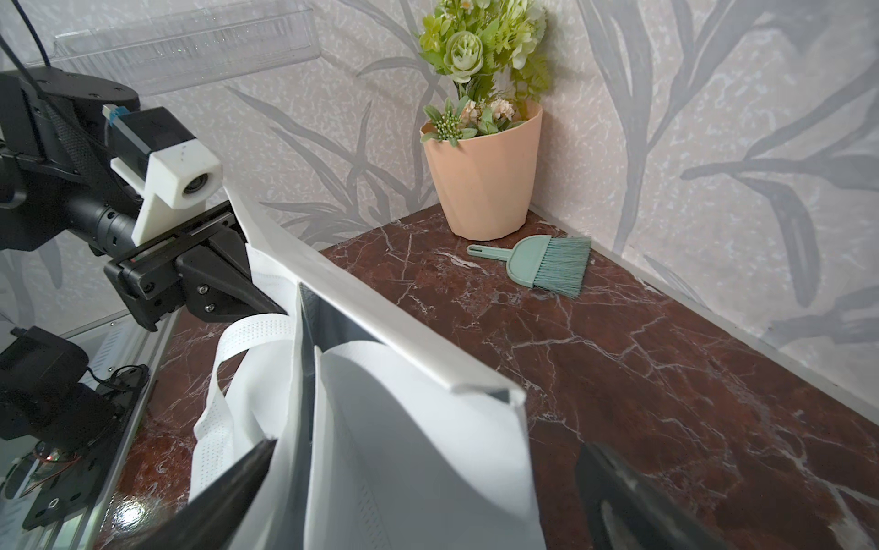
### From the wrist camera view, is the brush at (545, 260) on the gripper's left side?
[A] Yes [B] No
[B]

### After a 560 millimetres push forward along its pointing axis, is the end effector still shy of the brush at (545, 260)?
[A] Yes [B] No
[B]

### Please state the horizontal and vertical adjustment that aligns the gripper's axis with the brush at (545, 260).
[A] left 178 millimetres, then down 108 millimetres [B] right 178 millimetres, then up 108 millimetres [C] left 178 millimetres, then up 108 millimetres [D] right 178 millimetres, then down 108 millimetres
[D]

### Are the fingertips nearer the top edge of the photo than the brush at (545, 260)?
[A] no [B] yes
[A]

